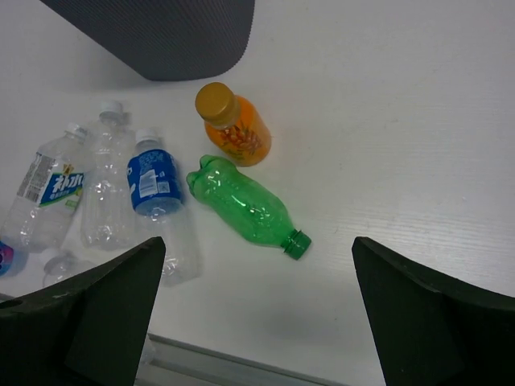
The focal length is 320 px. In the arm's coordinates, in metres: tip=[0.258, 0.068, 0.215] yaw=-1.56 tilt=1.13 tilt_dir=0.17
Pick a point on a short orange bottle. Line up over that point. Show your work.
Short orange bottle: pixel (236, 129)
Going straight down, the gripper lands at: (321, 264)
Offset right in the image ~ -0.063 m
Offset up in the image ~ 0.128 m
Image right, in the arm's axes = (cos(yaw), sin(yaw)) = (cos(-1.56), sin(-1.56)) = (0.011, -1.000)
Image up, in the arm's axes = (-sin(yaw), cos(yaw)) = (1.000, 0.011)
Move = offset right * image right + offset up * image up = -0.063 * (0.011, -1.000) + 0.128 * (1.000, 0.011) = (0.127, 0.064) m
New position = tip + move = (0.258, 0.068) + (0.127, 0.064) = (0.385, 0.132) m
Distance to move = sqrt(0.127**2 + 0.064**2) = 0.142 m
Already lined up (within 0.02 m)? 0.142 >= 0.02, so no
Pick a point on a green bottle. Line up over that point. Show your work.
Green bottle: pixel (245, 205)
Going straight down, the gripper lands at: (321, 264)
Offset right in the image ~ -0.076 m
Offset up in the image ~ 0.065 m
Image right, in the arm's axes = (cos(yaw), sin(yaw)) = (cos(-1.56), sin(-1.56)) = (0.011, -1.000)
Image up, in the arm's axes = (-sin(yaw), cos(yaw)) = (1.000, 0.011)
Move = offset right * image right + offset up * image up = -0.076 * (0.011, -1.000) + 0.065 * (1.000, 0.011) = (0.064, 0.077) m
New position = tip + move = (0.258, 0.068) + (0.064, 0.077) = (0.322, 0.145) m
Distance to move = sqrt(0.064**2 + 0.077**2) = 0.100 m
Already lined up (within 0.02 m)? 0.100 >= 0.02, so no
